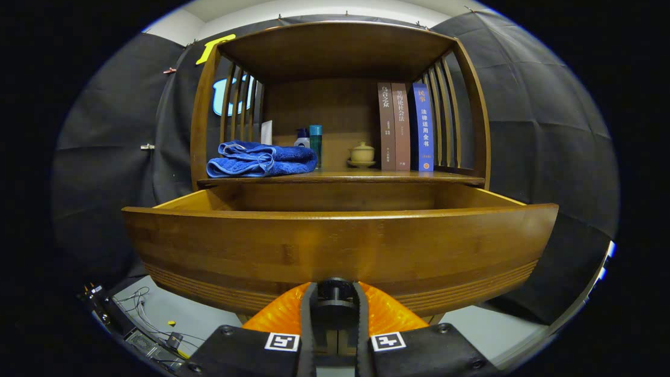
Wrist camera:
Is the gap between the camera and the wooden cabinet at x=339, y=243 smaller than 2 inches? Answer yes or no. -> No
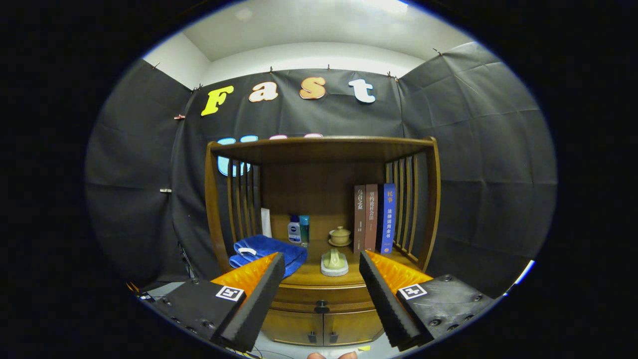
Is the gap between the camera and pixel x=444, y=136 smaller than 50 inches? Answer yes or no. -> Yes
